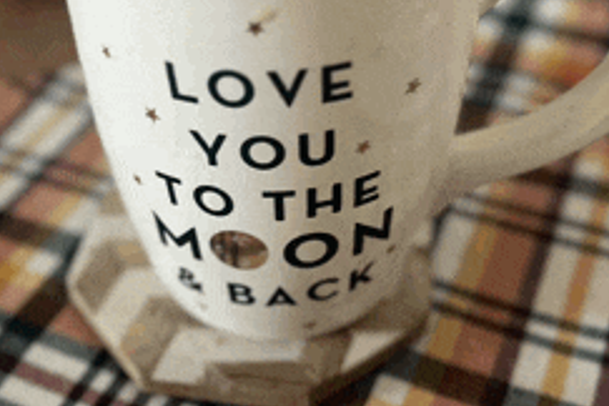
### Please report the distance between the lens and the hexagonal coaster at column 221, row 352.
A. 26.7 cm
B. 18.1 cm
A. 26.7 cm

